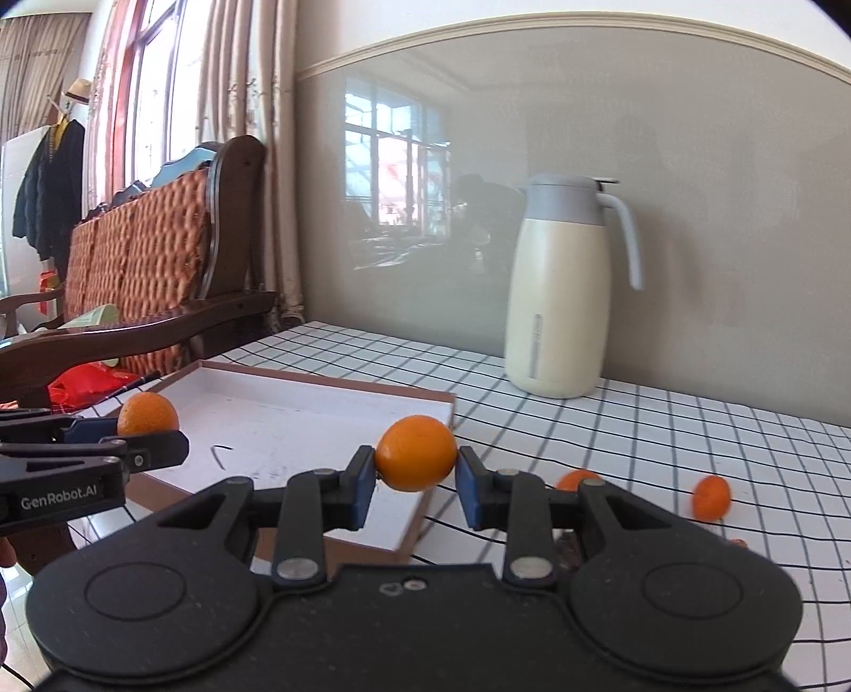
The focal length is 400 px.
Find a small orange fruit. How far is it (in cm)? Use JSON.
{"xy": [418, 450], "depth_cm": 13.5}
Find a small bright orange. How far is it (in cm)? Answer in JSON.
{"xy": [710, 498], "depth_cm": 23.9}
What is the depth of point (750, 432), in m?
0.36
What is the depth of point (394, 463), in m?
0.13
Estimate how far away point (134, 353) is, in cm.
52.4
